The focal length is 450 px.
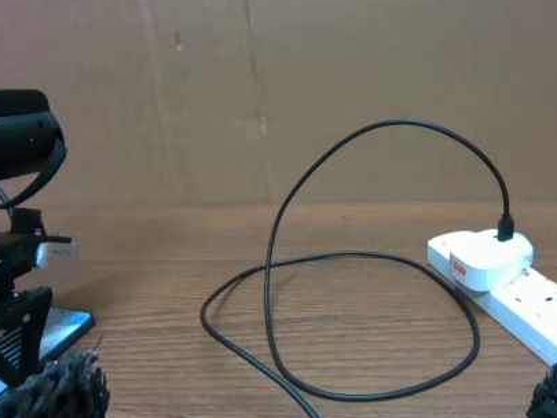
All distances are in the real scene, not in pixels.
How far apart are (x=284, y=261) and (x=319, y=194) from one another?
171 mm

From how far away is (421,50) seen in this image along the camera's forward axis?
0.534 m

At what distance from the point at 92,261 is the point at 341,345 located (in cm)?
33.8

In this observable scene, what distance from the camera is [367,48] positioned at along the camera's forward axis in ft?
1.799

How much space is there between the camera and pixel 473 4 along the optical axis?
1.640 ft

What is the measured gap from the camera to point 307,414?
1.011 ft

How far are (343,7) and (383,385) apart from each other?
1.418ft

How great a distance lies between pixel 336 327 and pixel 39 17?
0.567 meters

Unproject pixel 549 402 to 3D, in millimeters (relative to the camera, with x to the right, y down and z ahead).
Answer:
(57, 41, 86)

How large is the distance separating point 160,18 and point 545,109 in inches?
19.75

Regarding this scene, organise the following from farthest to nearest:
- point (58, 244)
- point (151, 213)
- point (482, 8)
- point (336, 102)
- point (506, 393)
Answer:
point (151, 213) > point (336, 102) > point (482, 8) > point (58, 244) > point (506, 393)

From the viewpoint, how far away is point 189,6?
1.905ft

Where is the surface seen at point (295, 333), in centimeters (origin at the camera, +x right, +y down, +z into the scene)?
(1.5, 10.9, 38.8)

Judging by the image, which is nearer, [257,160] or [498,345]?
[498,345]

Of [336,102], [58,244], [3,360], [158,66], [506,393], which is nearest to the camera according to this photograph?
[506,393]

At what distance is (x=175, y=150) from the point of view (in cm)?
66.8

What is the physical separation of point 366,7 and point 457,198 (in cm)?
27.5

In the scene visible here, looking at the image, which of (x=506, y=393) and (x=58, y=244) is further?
(x=58, y=244)

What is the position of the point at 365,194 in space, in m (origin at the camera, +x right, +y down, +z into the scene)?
(0.124, -0.020, 0.626)

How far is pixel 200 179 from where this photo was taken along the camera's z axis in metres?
0.677

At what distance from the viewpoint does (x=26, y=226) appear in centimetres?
41.1

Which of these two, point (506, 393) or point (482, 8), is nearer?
point (506, 393)

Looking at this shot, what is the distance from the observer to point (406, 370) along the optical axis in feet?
1.083
